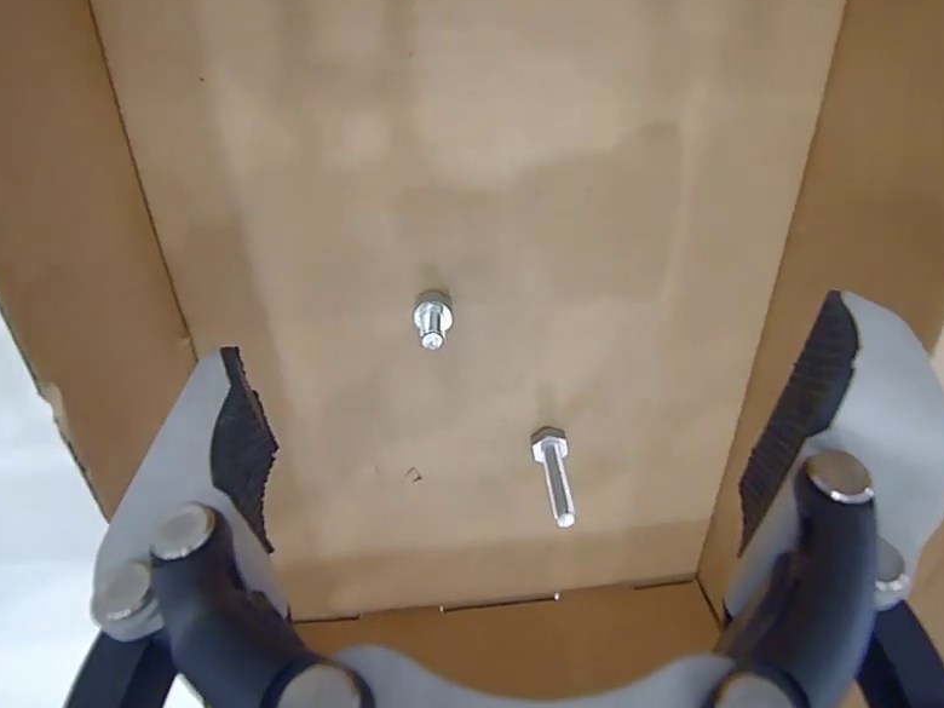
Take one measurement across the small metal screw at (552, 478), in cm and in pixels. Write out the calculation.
Real span ≈ 3.8 cm
Edges: (547, 427), (558, 526)
Apparent span = √((558 - 547)² + (526 - 427)²) = 100 px
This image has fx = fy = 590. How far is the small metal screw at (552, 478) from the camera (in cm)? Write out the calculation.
Distance from the camera = focal length · real span / apparent span = 590 · 3.8 / 100 = 22.4 cm
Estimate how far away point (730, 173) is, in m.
0.18
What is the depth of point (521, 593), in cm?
28.2
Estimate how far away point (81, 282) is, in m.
0.14
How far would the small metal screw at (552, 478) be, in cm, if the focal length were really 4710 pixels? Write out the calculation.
Distance from the camera = focal length · real span / apparent span = 4710 · 3.8 / 100 = 179.0 cm
